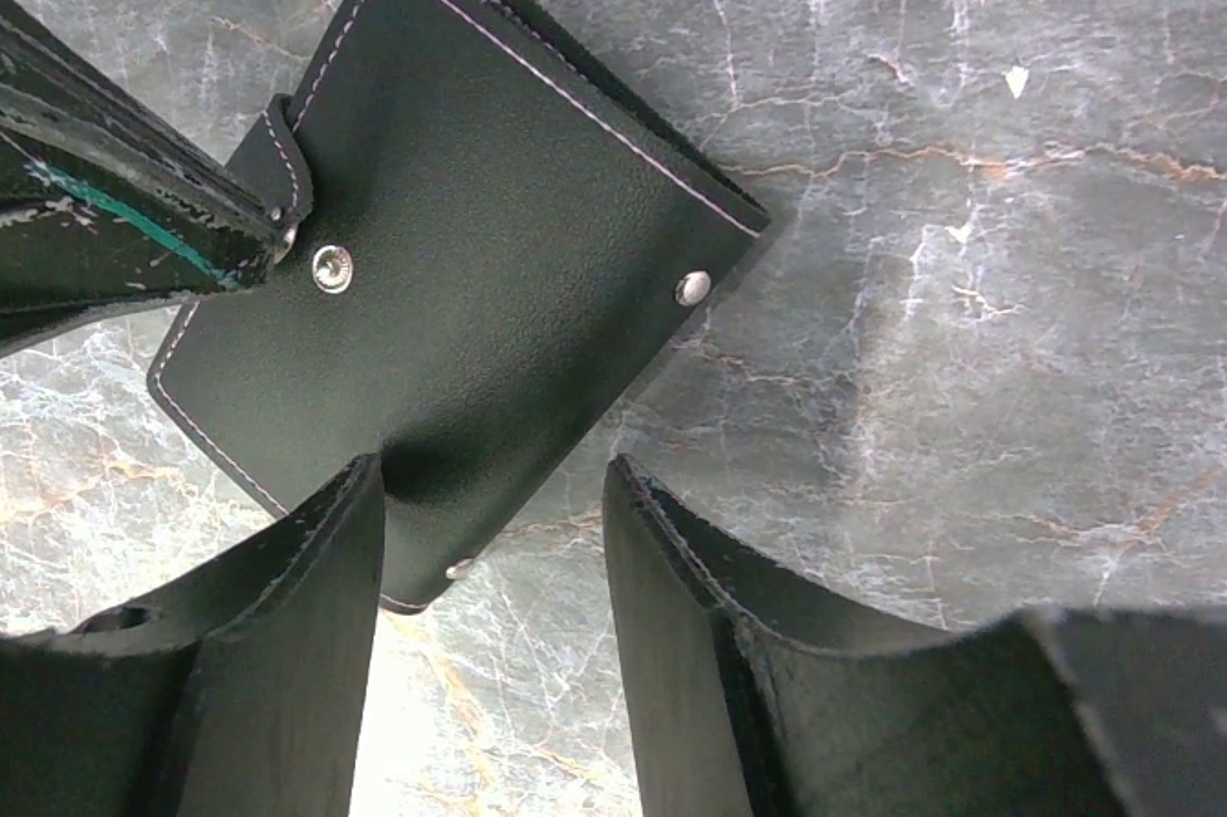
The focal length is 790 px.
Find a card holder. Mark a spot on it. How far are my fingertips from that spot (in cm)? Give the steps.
Where the fingertips would meet: at (493, 469), depth ≈ 15.0 cm
Card holder: at (480, 185), depth ≈ 13.4 cm
Forward = object depth - fingertip depth = 13.4 - 15.0 = -1.6 cm
Right of the fingertips ≈ -0.2 cm
Down from the fingertips ≈ -5.0 cm
Straight-line distance = sqrt(forward^2 + right^2 + down^2) = sqrt((-1.6)^2 + (-0.2)^2 + (-5.0)^2) = 5.3 cm
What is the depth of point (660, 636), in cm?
9.3
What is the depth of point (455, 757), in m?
0.183
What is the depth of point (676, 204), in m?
0.126
